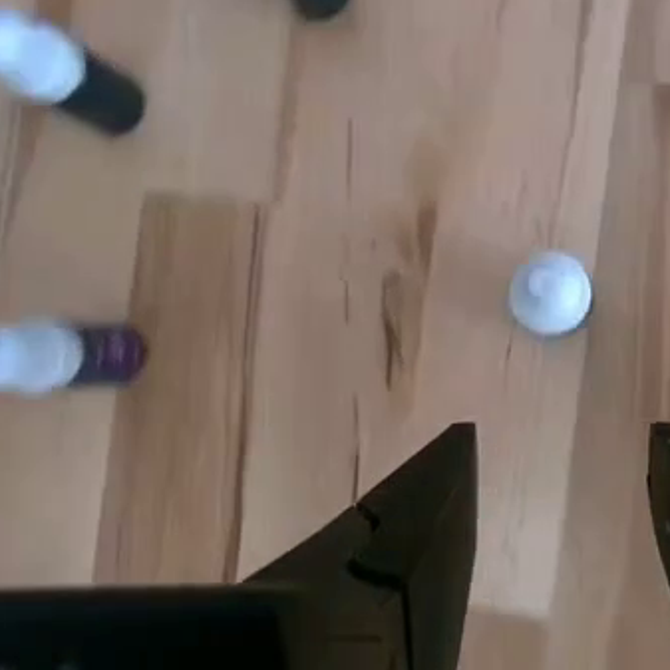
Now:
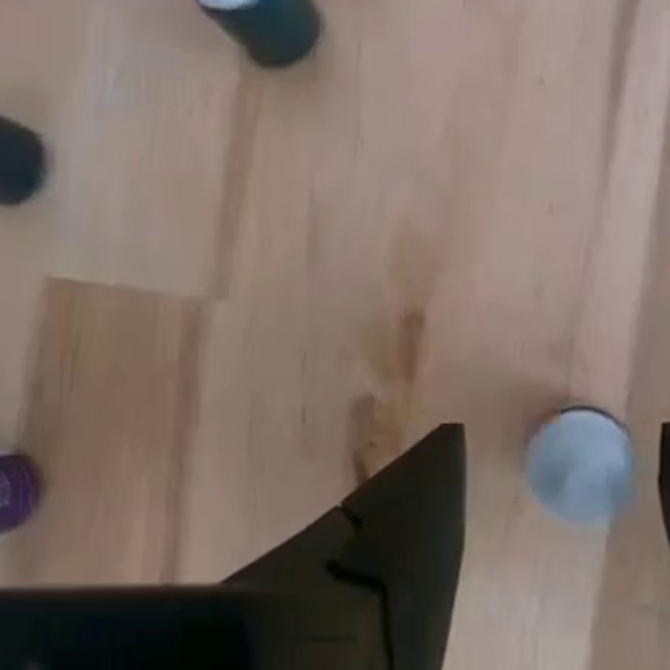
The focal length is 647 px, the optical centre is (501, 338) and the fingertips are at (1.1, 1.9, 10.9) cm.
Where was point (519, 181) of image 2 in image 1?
[509, 103]
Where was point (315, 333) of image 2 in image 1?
[351, 226]
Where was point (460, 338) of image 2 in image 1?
[464, 227]
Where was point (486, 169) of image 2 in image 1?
[483, 95]
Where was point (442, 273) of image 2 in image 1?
[450, 177]
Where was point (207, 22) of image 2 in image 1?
out of view
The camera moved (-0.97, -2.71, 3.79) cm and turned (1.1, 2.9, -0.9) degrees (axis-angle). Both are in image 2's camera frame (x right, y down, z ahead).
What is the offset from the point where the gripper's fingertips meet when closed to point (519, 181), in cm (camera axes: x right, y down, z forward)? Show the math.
In image 1: (509, 103)
Lens distortion: small
Corrected for the turn = (509, 103) rotated by (-1.1, -2.9, 0.9) degrees = (480, 117)
Disparity in y = 117 - 181 = -64 px
Pixels from centre = 117 - 338 = -221 px
Depth = (focal length * move down - pixels from centre * move ahead) / disparity = (647 * (-2.71) - (-221) * 3.79) / (-64) = (-1753.37 - (-837.59)) / (-64) = -915.78 / (-64) = 14.3 cm
Right of the camera = (x - centre x) * depth / focal length = (519 - 501) * 14.3 / 647 = 0.4 cm
Down from the camera = (y - centre y) * depth / focal length = (181 - 338) * 14.3 / 647 = -3.5 cm
Offset = (right, down, depth) - fingertips = (0.4, -3.5, 14.3) - (1.1, 1.9, 10.9) = (-0.7, -5.4, 3.4) cm
Is that point where the fingertips would close? no
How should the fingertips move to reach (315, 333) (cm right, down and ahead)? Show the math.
In image 1: (351, 226)
Lens distortion: small
Corrected for the turn = (351, 226) rotated by (-1.1, -2.9, 0.9) degrees = (318, 235)
Disparity in y = 235 - 333 = -98 px
Pixels from centre = 235 - 338 = -103 px
Depth = (focal length * move down - pixels from centre * move ahead) / disparity = (647 * (-2.71) - (-103) * 3.79) / (-98) = (-1753.37 - (-390.37)) / (-98) = -1363 / (-98) = 13.9 cm
Right of the camera = (x - centre x) * depth / focal length = (315 - 501) * 13.9 / 647 = -4.0 cm
Down from the camera = (y - centre y) * depth / focal length = (333 - 338) * 13.9 / 647 = -0.1 cm
Offset = (right, down, depth) - fingertips = (-4.0, -0.1, 13.9) - (1.1, 1.9, 10.9) = (-5.1, -2.0, 3.0) cm
Is that point where the fingertips would close? no
